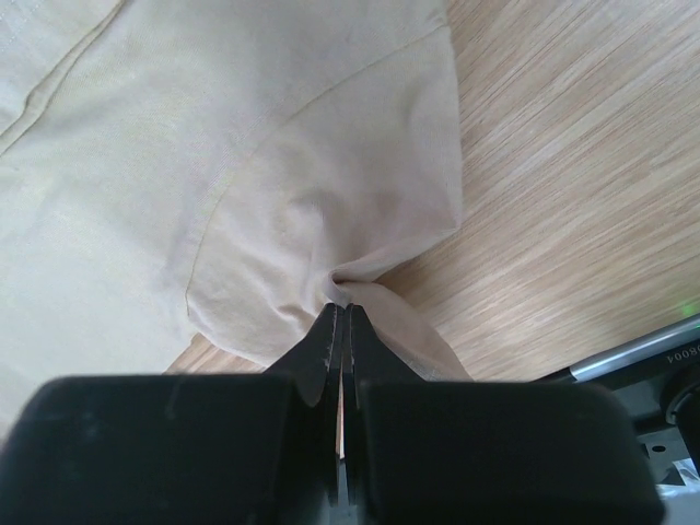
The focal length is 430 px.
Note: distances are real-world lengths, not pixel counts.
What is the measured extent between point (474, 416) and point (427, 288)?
17.2cm

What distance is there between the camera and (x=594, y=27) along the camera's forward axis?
0.128 meters

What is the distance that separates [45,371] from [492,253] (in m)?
0.348

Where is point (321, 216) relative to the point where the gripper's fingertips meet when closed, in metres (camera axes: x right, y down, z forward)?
(-0.011, -0.038, 0.038)

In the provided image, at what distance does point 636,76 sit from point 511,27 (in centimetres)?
4.2

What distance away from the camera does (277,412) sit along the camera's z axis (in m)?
0.036

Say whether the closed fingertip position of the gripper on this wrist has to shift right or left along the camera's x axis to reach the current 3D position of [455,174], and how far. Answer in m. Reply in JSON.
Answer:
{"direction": "right", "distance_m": 0.043}

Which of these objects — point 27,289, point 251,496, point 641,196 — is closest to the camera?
point 251,496

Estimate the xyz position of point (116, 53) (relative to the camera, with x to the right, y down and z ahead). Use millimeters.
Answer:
(-89, -79, 161)

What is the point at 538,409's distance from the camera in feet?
0.109

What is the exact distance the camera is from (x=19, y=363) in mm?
333

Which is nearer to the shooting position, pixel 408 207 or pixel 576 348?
pixel 408 207

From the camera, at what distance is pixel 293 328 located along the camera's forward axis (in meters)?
0.235

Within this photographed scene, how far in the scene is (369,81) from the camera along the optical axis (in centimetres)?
15.1

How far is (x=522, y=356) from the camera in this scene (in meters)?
0.218

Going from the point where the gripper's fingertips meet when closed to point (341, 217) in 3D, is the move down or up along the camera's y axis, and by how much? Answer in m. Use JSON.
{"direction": "up", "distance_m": 0.037}

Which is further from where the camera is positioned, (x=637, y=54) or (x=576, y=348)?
(x=576, y=348)

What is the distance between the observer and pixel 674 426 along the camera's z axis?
0.215 metres

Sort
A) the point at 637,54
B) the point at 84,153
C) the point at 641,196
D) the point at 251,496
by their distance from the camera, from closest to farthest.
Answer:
the point at 251,496
the point at 637,54
the point at 641,196
the point at 84,153

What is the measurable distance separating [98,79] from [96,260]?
0.360 feet

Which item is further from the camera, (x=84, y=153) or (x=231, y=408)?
(x=84, y=153)

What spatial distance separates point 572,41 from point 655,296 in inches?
4.52

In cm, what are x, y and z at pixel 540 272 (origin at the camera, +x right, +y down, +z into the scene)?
(8.2, 0.5, 18.5)

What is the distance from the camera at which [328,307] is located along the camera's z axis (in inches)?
5.47

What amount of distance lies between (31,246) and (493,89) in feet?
0.832

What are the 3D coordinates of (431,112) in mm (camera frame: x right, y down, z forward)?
(28, -53, 152)

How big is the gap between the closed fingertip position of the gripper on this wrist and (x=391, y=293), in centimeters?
5.9
